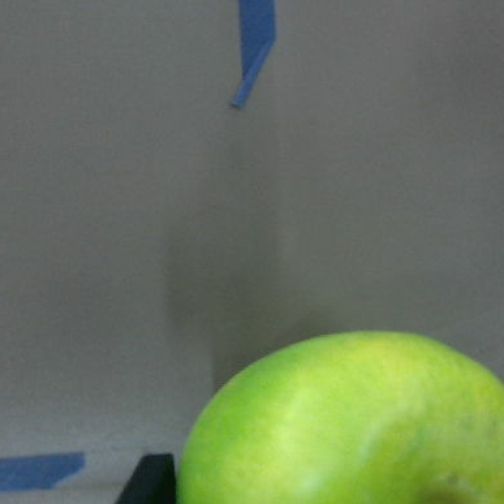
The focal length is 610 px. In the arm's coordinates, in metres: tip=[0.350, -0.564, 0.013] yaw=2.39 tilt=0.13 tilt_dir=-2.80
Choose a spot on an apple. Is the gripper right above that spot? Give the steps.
Apple: at (362, 453)
Spot straight below the gripper: (357, 462)
Error right in the picture ≈ -0.003 m
Error up in the picture ≈ 0.015 m
Picture right, in the arm's axes = (cos(yaw), sin(yaw)) = (cos(2.39), sin(2.39)) = (-0.731, 0.683)
Picture up, in the arm's axes = (-sin(yaw), cos(yaw)) = (-0.683, -0.731)
Move = error right * picture right + error up * picture up = -0.003 * (-0.731, 0.683) + 0.015 * (-0.683, -0.731) = (-0.008, -0.013) m
Goal = tip + move = (0.350, -0.564) + (-0.008, -0.013) = (0.342, -0.577) m
Distance to move = sqrt((-0.008)^2 + (-0.013)^2) = 0.015 m
Lined up (within 0.02 m)? 0.015 < 0.02, so yes
